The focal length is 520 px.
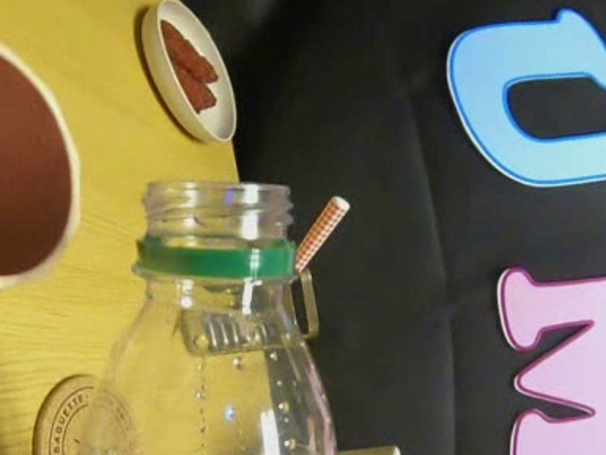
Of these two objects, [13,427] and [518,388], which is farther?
[518,388]

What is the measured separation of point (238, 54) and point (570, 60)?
0.516 m

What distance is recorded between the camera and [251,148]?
74.8 cm

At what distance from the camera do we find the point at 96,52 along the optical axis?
0.434 meters

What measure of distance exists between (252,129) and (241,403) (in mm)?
695

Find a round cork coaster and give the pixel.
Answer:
(65, 438)

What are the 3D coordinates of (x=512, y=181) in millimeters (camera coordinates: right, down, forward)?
(285, -82, 666)

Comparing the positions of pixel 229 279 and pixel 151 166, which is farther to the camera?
pixel 151 166

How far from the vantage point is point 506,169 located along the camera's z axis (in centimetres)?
67.1

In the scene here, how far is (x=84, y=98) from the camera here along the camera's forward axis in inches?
15.28

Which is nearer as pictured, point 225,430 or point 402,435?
point 225,430

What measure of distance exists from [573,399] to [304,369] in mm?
658

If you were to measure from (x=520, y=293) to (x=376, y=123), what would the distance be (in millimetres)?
324

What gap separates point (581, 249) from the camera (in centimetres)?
63.4

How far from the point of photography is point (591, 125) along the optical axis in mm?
659

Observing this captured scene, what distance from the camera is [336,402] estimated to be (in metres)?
0.656

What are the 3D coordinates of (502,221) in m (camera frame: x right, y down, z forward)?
(0.268, -0.020, 0.659)

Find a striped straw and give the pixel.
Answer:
(321, 232)

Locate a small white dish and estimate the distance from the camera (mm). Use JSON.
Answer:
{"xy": [188, 70], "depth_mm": 578}

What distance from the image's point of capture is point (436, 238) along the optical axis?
26.45 inches

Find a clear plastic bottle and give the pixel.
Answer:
[206,438]
